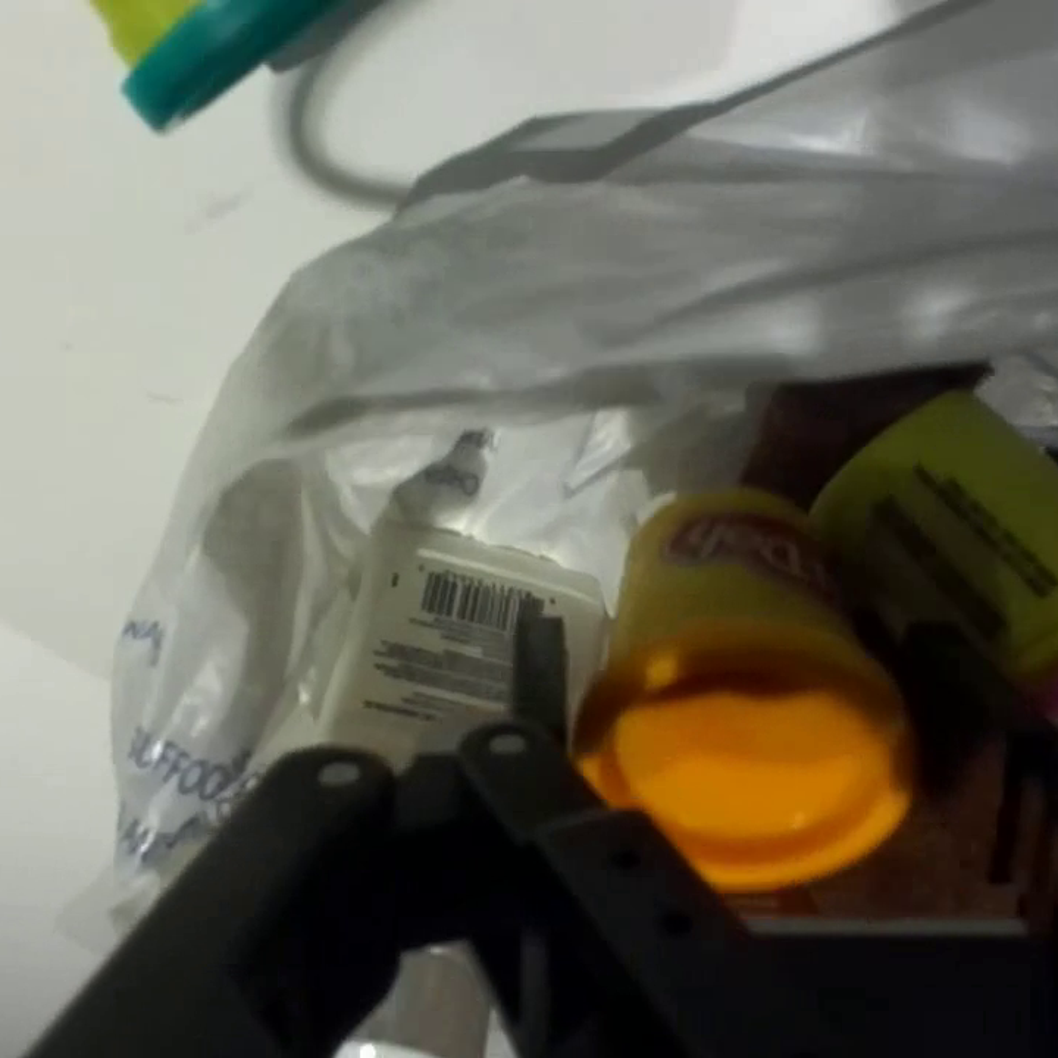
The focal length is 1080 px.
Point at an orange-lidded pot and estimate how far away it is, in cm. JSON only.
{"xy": [742, 722], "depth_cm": 14.9}
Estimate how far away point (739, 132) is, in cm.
16.9
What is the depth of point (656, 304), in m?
0.154
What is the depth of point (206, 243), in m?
0.206
